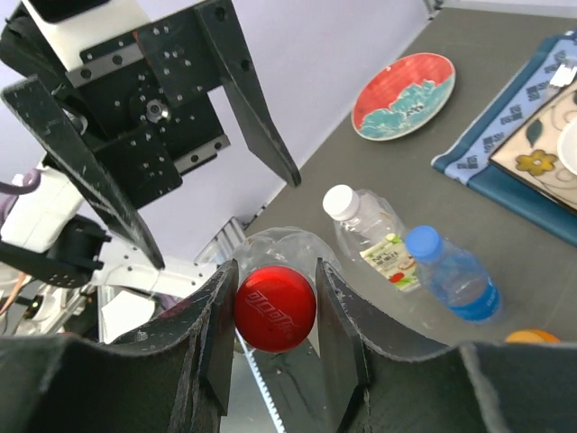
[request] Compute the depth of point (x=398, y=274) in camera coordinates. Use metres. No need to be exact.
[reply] 0.49
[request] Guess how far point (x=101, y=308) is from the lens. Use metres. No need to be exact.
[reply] 1.17
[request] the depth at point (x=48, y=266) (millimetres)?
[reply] 463
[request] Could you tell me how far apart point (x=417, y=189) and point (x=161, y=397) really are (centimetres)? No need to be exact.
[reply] 62
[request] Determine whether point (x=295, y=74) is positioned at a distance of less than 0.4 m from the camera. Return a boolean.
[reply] false
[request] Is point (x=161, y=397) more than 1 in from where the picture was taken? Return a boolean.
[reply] true
